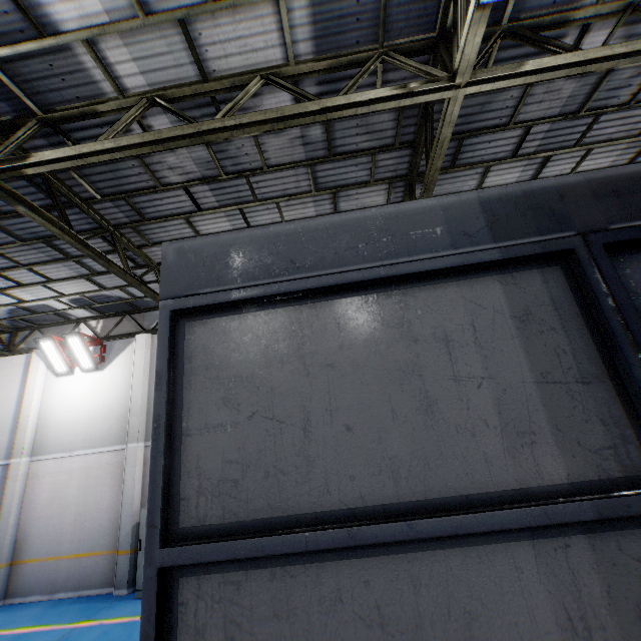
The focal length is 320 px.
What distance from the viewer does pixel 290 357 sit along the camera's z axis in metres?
1.46

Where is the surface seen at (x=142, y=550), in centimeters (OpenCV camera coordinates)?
(-512, 662, 923)

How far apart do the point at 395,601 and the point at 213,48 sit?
259 inches

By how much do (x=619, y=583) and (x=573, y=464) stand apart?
37cm

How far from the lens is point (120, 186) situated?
7.05 metres

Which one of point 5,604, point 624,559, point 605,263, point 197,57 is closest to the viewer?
point 624,559

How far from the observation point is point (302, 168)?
7184 mm

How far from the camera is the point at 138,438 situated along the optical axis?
35.3ft

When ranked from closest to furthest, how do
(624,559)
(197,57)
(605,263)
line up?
(624,559), (605,263), (197,57)

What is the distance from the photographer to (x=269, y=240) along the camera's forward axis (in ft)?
5.30

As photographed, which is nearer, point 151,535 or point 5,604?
point 151,535

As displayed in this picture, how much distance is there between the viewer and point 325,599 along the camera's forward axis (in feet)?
3.75

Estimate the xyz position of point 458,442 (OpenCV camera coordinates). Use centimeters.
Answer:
(55, 48, 127)

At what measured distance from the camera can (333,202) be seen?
8.30 meters

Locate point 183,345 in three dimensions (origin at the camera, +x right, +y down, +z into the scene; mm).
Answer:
(-653, 117, 1530)

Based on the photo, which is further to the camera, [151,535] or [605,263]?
[605,263]

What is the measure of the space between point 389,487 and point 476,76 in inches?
227

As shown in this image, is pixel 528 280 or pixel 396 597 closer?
pixel 396 597

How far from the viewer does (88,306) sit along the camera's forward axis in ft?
39.1

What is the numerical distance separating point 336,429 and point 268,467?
0.31 meters

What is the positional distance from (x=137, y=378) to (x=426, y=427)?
1245cm

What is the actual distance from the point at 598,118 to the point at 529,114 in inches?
63.5

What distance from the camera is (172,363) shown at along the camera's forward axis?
1.49 metres
